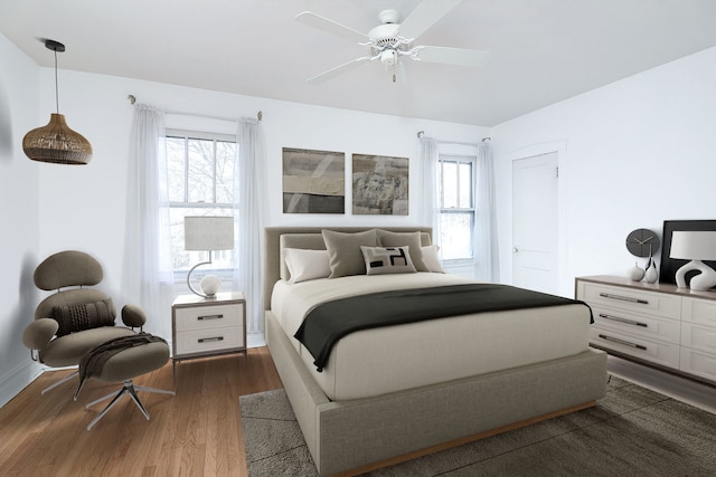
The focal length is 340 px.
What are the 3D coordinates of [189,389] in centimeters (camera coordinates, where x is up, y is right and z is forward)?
(-114, -127, 260)

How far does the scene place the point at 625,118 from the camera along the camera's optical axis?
10.9ft

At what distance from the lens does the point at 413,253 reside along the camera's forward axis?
3627 mm

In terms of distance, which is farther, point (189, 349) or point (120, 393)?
point (189, 349)

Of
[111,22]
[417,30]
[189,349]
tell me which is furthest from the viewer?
[189,349]

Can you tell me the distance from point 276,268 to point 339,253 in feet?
2.42

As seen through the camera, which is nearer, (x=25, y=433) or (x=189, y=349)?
(x=25, y=433)

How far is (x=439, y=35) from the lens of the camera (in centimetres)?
252

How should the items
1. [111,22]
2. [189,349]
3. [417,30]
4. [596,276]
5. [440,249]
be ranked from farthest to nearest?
[440,249], [596,276], [189,349], [111,22], [417,30]

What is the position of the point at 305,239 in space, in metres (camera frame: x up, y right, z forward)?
(-0.01, -0.55, 3.62)

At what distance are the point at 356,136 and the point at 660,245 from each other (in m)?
3.20

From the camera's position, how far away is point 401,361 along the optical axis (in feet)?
5.69

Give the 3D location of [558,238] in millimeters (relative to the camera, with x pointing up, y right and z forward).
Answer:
(0, 2358, 4039)

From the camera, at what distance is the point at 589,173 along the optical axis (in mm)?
3668

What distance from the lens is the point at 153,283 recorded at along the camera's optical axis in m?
3.21

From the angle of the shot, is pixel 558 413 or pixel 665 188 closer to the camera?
pixel 558 413

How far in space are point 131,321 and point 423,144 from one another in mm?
3680

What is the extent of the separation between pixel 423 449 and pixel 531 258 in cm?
338

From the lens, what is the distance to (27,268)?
2.79 m

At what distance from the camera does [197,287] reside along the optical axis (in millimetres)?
3479

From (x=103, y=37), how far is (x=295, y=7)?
1509 mm

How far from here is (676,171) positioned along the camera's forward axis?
9.73 feet

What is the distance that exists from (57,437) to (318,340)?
165cm
